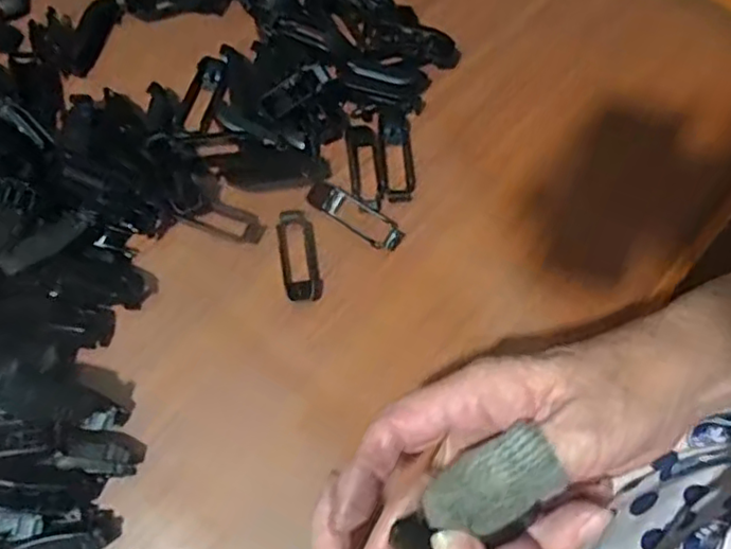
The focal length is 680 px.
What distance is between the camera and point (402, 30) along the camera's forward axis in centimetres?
42.3

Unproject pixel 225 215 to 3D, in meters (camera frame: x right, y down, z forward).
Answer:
(-0.080, -0.034, 0.387)

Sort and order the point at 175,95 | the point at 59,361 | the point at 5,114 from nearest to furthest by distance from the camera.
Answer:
the point at 59,361
the point at 5,114
the point at 175,95

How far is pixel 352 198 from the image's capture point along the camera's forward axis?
387mm

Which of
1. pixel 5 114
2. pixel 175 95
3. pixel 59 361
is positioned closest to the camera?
pixel 59 361

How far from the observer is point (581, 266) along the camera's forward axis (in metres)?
0.392

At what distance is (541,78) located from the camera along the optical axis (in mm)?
446

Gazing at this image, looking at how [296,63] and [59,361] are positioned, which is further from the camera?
[296,63]

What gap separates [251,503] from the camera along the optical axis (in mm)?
331

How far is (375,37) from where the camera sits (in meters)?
0.428

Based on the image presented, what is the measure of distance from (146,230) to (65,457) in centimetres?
12.5

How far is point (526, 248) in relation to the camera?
0.396 metres

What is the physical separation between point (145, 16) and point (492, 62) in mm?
229

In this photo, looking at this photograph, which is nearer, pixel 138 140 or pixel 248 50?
pixel 138 140

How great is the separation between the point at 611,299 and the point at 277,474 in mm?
205

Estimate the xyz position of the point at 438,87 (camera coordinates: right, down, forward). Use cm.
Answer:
(4.6, -11.9, 43.1)

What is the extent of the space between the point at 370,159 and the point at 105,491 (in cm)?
23.0

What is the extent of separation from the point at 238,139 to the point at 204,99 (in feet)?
0.142

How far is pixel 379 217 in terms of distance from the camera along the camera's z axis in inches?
15.25

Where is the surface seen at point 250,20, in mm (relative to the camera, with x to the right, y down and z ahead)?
(-72, -160, 427)

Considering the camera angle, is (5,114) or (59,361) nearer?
(59,361)

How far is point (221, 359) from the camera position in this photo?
0.357 meters

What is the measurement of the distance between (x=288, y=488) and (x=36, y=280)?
163mm
